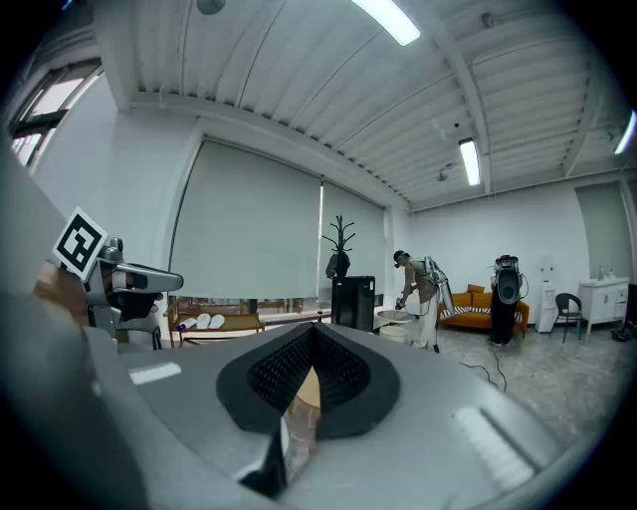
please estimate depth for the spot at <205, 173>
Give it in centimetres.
129.1 cm
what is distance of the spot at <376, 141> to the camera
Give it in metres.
1.663 m
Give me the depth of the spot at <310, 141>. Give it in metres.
1.698 m
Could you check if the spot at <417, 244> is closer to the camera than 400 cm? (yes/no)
yes
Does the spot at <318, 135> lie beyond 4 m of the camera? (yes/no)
no
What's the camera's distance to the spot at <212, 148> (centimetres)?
132.1 cm
